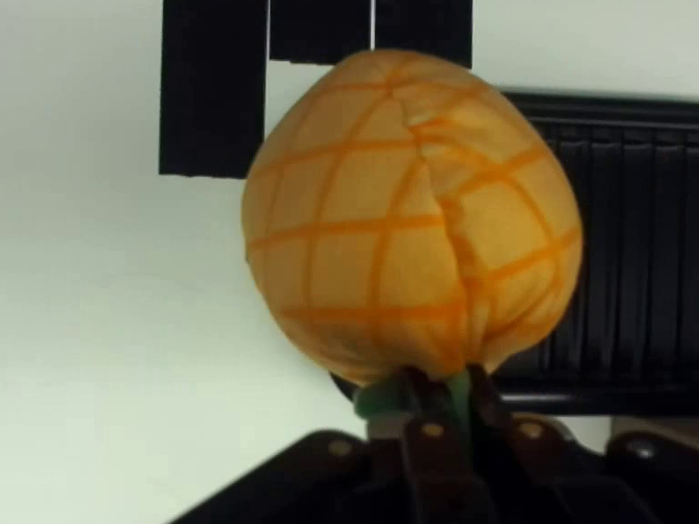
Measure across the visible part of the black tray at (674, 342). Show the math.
True span: about 14.8 cm
Edges: (650, 413), (666, 103)
Apparent span = sqrt((666 - 650)^2 + (413 - 103)^2) = 310 px
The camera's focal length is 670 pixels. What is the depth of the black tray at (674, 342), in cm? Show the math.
Distance = focal length * true span / apparent span = 670 * 14.8 / 310 = 32.0 cm
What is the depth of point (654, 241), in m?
0.34
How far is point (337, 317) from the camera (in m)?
0.15
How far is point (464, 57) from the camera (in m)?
0.33
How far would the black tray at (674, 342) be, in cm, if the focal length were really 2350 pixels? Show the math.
Distance = focal length * true span / apparent span = 2350 * 14.8 / 310 = 112.2 cm
